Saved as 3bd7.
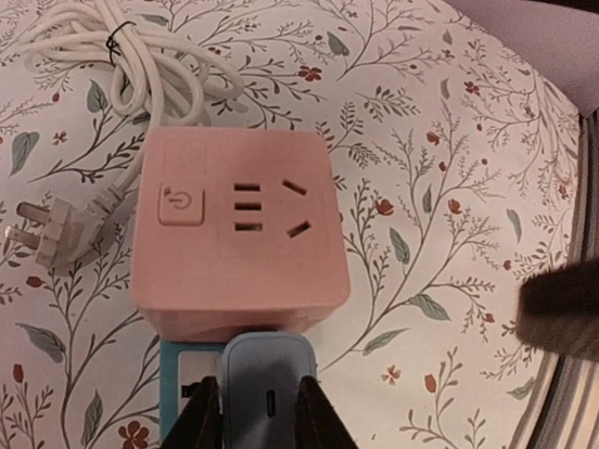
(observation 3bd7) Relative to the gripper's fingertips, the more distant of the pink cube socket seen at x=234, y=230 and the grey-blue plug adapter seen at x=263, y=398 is the pink cube socket.
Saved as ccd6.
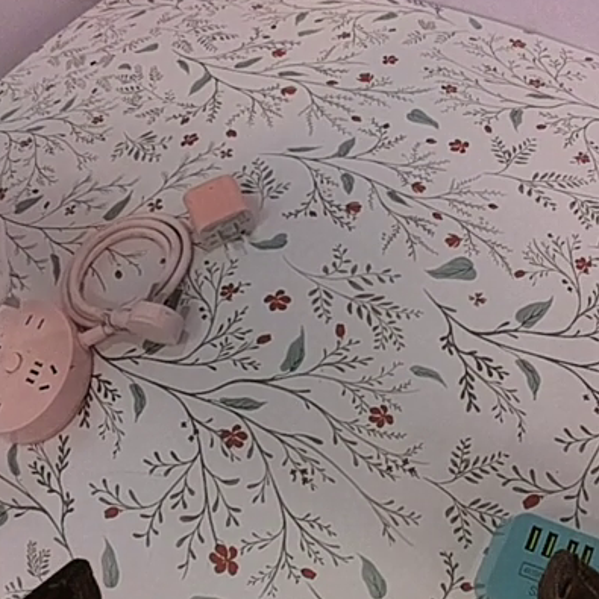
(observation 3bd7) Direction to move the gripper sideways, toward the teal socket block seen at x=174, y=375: left.
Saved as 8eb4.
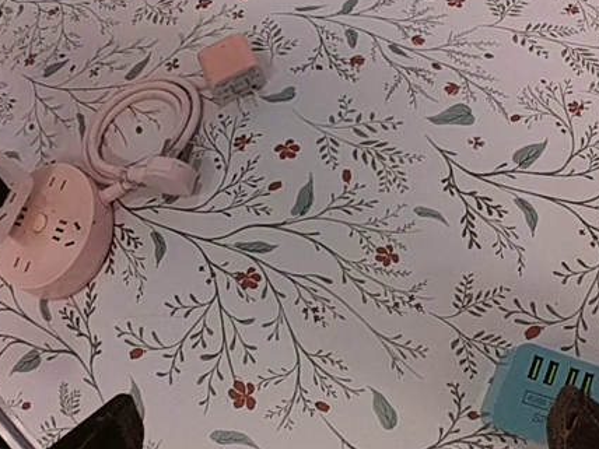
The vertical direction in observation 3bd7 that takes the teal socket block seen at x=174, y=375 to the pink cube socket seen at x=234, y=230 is up.
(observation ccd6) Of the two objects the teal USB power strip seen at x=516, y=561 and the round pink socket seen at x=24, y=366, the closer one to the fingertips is the teal USB power strip.
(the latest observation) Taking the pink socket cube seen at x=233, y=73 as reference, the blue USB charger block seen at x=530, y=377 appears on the right side in the photo.
